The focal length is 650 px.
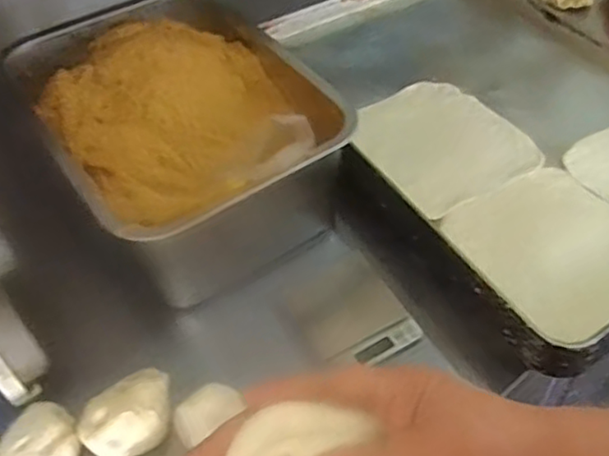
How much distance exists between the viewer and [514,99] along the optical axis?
80.5cm

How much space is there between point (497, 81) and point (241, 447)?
2.133 ft

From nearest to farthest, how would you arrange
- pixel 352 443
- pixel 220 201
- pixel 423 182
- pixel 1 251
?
pixel 352 443
pixel 1 251
pixel 220 201
pixel 423 182

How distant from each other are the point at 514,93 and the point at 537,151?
0.349ft

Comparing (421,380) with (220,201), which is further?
(220,201)

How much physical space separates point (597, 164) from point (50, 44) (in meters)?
0.634

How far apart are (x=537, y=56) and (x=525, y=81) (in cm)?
5.4

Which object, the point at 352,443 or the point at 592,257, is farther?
the point at 592,257

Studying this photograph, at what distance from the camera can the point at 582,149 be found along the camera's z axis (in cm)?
73.3

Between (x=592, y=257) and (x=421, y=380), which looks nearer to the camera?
(x=421, y=380)

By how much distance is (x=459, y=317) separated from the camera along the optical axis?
72.1cm

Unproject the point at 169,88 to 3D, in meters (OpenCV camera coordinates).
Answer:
(-0.144, -0.151, 0.715)

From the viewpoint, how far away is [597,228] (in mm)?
652

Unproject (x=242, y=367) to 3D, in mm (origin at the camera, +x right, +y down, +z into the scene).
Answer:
(-62, 144, 681)

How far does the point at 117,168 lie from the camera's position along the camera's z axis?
0.644 metres

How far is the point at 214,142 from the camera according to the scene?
719 millimetres

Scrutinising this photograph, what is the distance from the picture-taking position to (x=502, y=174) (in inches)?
28.45

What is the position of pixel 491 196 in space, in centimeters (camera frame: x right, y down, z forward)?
(20.4, -3.4, 68.9)

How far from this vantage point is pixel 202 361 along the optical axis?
2.336ft

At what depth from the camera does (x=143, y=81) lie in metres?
0.709

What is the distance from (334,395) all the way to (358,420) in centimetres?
1.7

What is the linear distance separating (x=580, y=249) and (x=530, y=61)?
0.327m

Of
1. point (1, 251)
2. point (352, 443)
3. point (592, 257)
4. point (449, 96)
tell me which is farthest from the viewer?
point (449, 96)
